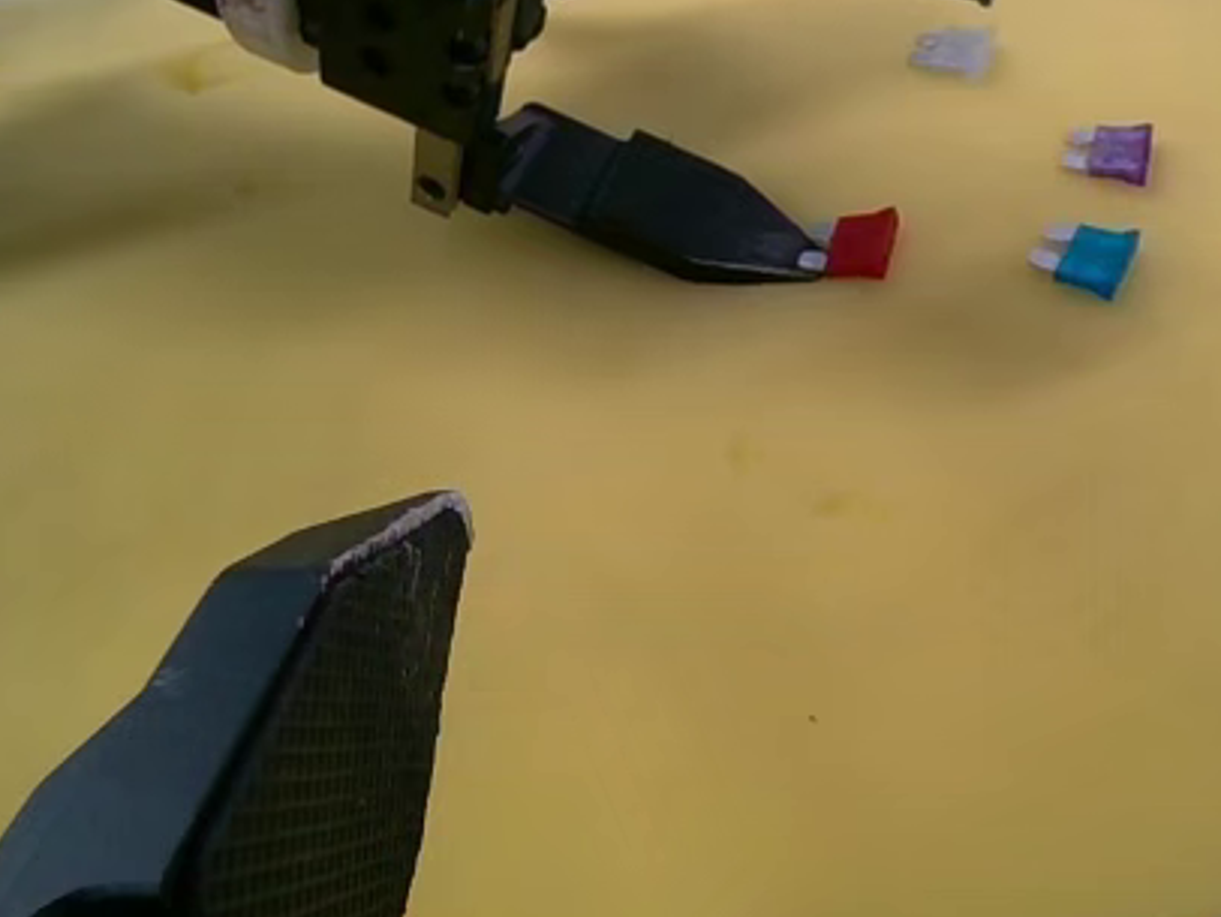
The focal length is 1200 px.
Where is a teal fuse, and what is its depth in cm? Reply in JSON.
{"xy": [1096, 263], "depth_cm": 23.3}
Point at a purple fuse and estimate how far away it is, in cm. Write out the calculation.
Position in the image: (1108, 151)
Edge pixels: (1066, 154), (1150, 154)
Span in pixels = 1150 − 1066 = 84 px
Actual span ≈ 1.8 cm
Depth = focal length × actual span / span in pixels = 1200 × 1.8 / 84 = 25.7 cm
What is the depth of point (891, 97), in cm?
28.1
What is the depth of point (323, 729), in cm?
7.2
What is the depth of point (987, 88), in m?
0.283
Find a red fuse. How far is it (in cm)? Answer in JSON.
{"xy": [864, 242], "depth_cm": 24.0}
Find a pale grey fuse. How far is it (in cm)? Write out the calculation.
Position in the image: (954, 49)
Edge pixels: (909, 54), (993, 54)
Span in pixels = 993 − 909 = 84 px
Actual span ≈ 2.1 cm
Depth = focal length × actual span / span in pixels = 1200 × 2.1 / 84 = 30.0 cm
